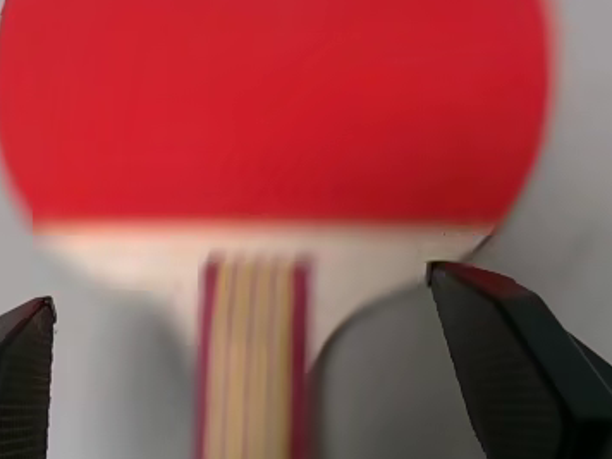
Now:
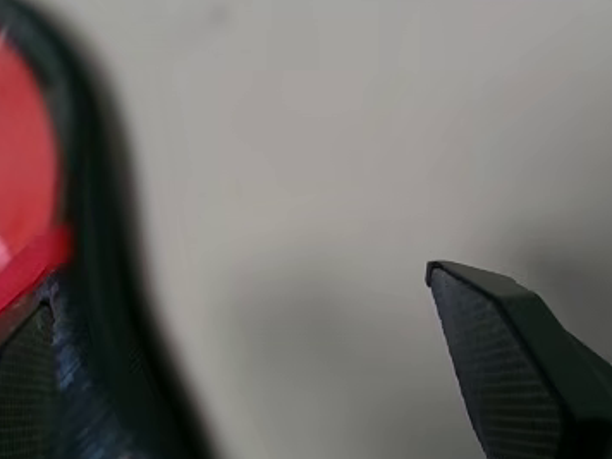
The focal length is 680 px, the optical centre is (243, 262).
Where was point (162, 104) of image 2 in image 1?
out of view
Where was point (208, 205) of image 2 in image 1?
out of view
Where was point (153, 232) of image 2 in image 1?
out of view
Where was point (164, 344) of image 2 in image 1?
out of view
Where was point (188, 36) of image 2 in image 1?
out of view
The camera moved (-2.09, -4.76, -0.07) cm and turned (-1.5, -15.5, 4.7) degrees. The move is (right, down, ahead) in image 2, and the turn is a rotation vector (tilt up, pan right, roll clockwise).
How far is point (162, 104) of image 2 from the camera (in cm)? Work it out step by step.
Match in image 1: out of view, so can't triangulate
Depth by eye ≈ 22.9 cm
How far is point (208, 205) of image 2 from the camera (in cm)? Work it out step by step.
Match in image 1: out of view, so can't triangulate
Depth by eye ≈ 21.5 cm
